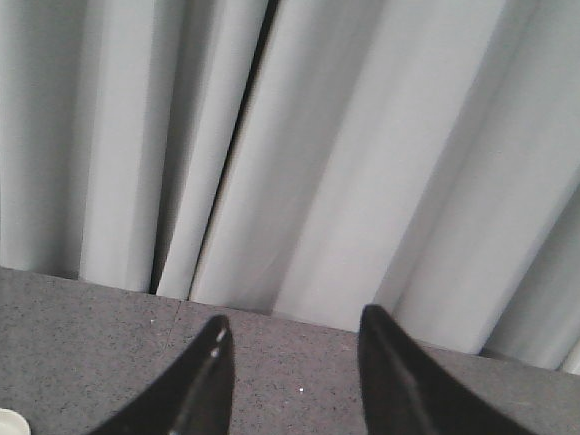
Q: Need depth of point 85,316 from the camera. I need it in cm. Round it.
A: 58 centimetres
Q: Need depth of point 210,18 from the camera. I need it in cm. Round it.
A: 49 centimetres
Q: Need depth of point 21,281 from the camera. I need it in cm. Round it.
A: 61 centimetres
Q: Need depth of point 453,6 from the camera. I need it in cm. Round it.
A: 47 centimetres
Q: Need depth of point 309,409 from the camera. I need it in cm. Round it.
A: 55 centimetres
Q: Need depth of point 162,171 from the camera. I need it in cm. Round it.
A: 57 centimetres
